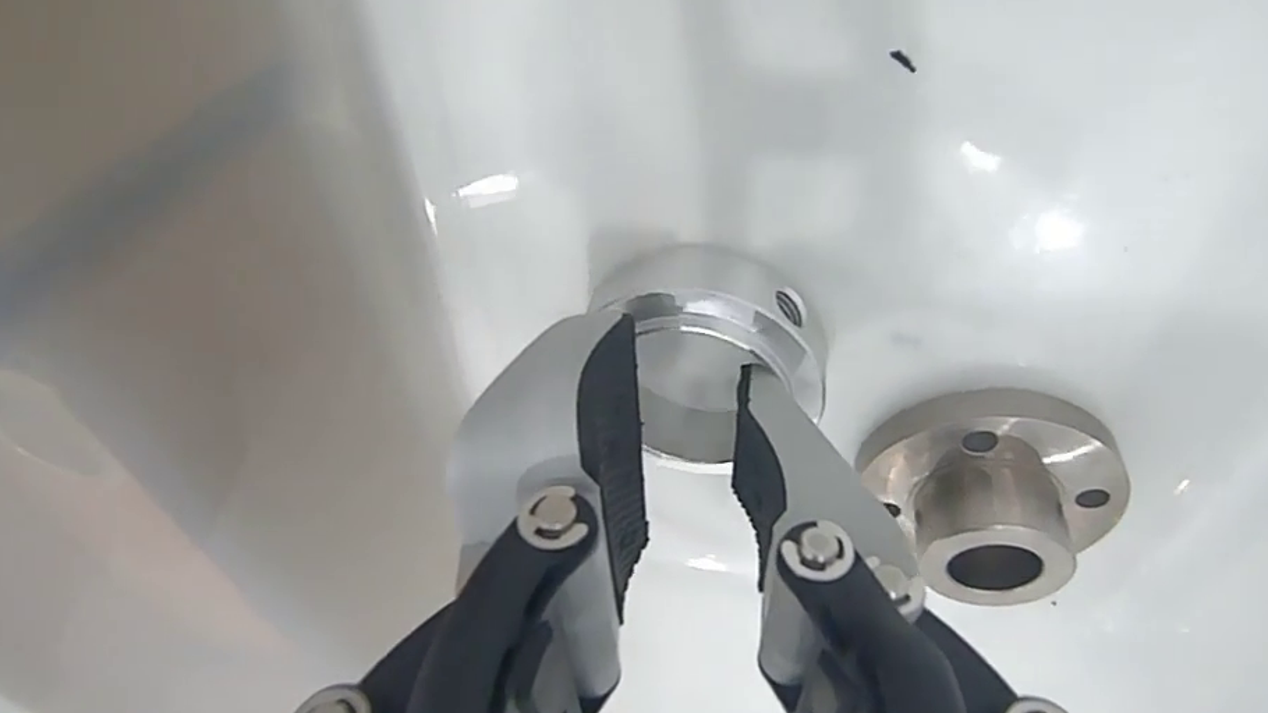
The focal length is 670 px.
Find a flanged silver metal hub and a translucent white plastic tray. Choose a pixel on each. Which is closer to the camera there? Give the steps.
Flanged silver metal hub: at (998, 504), depth ≈ 12.7 cm
Translucent white plastic tray: at (1208, 59), depth ≈ 8.7 cm
Comparison: 8.7 < 12.7
Closer: translucent white plastic tray
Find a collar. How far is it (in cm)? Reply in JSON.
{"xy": [712, 293], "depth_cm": 11.8}
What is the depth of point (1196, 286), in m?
0.110
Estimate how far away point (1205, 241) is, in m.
0.104
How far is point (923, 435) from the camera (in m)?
0.135
